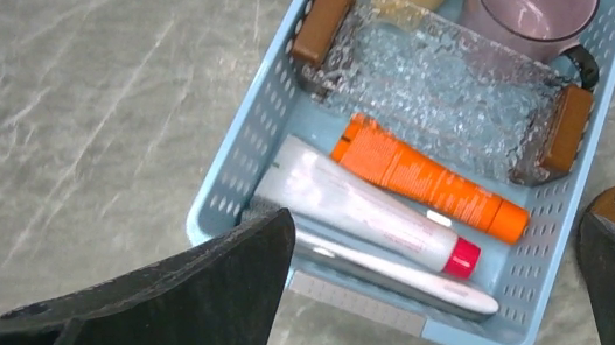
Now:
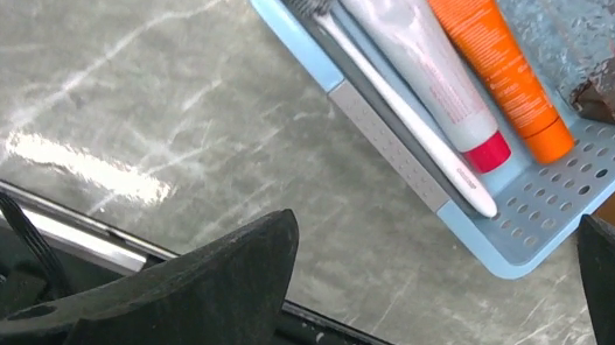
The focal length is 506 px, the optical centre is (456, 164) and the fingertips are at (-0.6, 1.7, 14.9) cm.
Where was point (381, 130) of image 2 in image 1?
[351, 296]
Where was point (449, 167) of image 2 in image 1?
[437, 288]
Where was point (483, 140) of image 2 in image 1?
[450, 252]
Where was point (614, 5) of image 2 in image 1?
[480, 98]
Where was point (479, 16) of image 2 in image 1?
[396, 160]
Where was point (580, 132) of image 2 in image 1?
[534, 200]
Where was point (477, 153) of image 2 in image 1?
[452, 265]
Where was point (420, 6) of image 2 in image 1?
[347, 179]
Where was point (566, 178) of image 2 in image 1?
[534, 247]
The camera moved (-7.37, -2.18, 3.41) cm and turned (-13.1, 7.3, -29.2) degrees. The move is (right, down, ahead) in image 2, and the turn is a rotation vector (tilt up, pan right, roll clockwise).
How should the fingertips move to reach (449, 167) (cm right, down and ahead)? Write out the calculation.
Same point in image 1: (437, 288)
Lens distortion: small
Corrected for the turn = (437, 288) rotated by (13.1, -7.3, 29.2) degrees = (346, 135)
Disparity in x = 346 − 449 = -103 px
Pixels from centre = 346 − 456 = -110 px
Depth = (focal length × move right − pixels from centre × move ahead) / disparity = (506 × (-7.37) − (-110) × 3.41) / (-103) = (-3729.22 − (-375.1)) / (-103) = -3354.12 / (-103) = 32.6 cm
Right of the camera = (x − centre x) × depth / focal length = (449 − 456) × 32.6 / 506 = -0.5 cm
Down from the camera = (y − centre y) × depth / focal length = (167 − 164) × 32.6 / 506 = 0.2 cm
From the fingertips = (right, down, depth) − fingertips = (-0.5, 0.2, 32.6) − (-0.6, 1.7, 14.9) = (0.1, -1.5, 17.7) cm
Is that point where the fingertips would close? no
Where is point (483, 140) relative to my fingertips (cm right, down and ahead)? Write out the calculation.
Same point in image 1: (450, 252)
Lens distortion: small
Corrected for the turn = (450, 252) rotated by (13.1, -7.3, 29.2) degrees = (375, 110)
Disparity in x = 375 − 483 = -108 px
Pixels from centre = 375 − 456 = -81 px
Depth = (focal length × move right − pixels from centre × move ahead) / disparity = (506 × (-7.37) − (-81) × 3.41) / (-108) = (-3729.22 − (-276.21)) / (-108) = -3453.01 / (-108) = 32.0 cm
Right of the camera = (x − centre x) × depth / focal length = (483 − 456) × 32.0 / 506 = 1.7 cm
Down from the camera = (y − centre y) × depth / focal length = (140 − 164) × 32.0 / 506 = -1.5 cm
From the fingertips = (right, down, depth) − fingertips = (1.7, -1.5, 32.0) − (-0.6, 1.7, 14.9) = (2.3, -3.2, 17.1) cm
Is that point where the fingertips would close? no
